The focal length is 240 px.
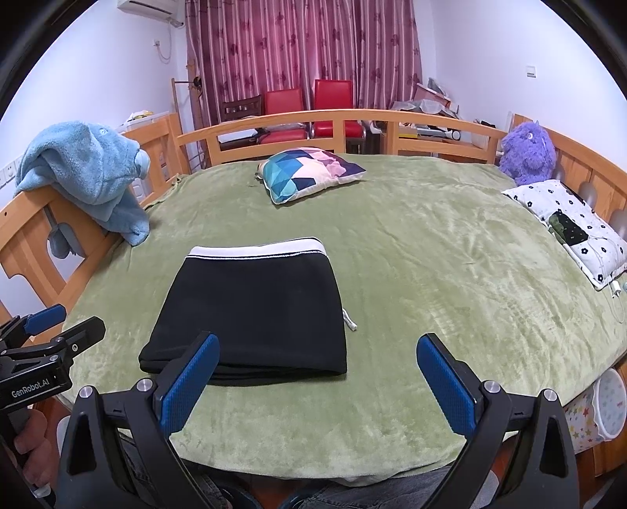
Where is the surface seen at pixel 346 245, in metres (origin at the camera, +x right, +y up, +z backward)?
(0.066, 0.051, -0.571)

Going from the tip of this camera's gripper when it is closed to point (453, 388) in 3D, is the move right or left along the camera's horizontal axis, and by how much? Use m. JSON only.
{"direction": "right", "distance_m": 0.050}

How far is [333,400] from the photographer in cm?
29.9

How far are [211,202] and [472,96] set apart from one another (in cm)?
213.1

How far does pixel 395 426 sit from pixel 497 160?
1.54m

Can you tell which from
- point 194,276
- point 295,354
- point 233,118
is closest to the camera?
point 295,354

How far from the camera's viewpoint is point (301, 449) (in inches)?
9.69

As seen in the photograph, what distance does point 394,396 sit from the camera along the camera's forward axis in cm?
29.5

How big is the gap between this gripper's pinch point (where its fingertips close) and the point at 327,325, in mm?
225

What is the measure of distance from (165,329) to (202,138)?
1.09 metres

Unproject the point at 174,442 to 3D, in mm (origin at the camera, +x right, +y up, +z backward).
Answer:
(-212, -260, -238)

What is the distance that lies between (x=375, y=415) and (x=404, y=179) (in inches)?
34.25

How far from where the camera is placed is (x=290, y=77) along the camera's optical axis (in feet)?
5.90

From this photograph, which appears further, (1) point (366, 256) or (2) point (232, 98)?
(2) point (232, 98)

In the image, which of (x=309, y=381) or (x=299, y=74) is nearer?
(x=309, y=381)

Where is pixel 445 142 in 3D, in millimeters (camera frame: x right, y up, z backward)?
(704, 686, -1076)

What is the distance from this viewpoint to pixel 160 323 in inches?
14.15

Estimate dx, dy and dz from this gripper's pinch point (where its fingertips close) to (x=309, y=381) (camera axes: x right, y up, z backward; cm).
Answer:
(-1.4, -12.9, -19.5)

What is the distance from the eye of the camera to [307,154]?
863 millimetres

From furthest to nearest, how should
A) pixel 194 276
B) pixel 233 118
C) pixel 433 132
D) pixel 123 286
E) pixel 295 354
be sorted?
pixel 233 118
pixel 433 132
pixel 123 286
pixel 194 276
pixel 295 354

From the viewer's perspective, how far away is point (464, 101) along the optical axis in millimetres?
1461

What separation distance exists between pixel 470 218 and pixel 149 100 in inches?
91.68

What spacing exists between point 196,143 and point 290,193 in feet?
7.34

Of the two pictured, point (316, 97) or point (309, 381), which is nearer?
point (309, 381)

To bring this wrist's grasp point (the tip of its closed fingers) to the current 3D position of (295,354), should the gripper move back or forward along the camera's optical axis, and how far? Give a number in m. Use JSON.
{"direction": "forward", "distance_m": 0.187}

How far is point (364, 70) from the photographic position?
1769 millimetres

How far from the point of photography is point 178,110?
1.67 m
